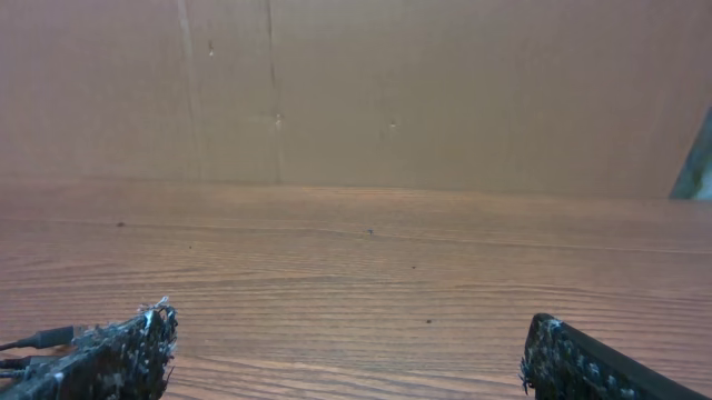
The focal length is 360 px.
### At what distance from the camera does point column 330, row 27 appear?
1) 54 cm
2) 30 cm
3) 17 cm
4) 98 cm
1) 54 cm

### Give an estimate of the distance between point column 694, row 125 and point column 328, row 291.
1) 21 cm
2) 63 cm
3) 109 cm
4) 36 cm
2) 63 cm

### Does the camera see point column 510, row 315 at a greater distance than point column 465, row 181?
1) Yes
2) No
2) No

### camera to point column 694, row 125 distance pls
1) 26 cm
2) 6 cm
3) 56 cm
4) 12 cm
3) 56 cm

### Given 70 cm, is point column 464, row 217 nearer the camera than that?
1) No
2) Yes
2) Yes

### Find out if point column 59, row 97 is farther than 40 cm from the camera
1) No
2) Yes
2) Yes

